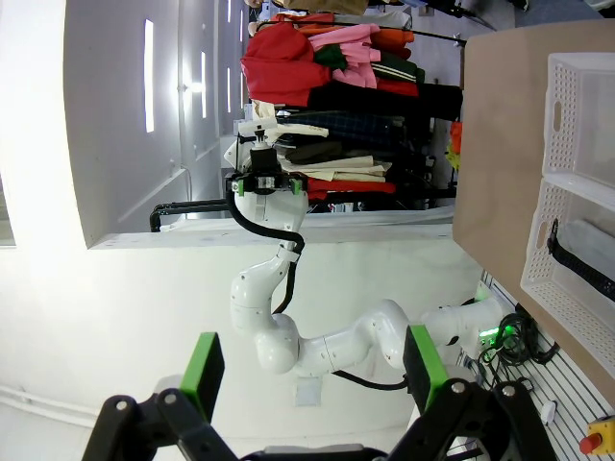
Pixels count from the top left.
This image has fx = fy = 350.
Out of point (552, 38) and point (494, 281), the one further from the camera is point (494, 281).
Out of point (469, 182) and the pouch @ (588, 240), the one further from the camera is point (469, 182).
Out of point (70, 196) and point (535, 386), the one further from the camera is point (70, 196).
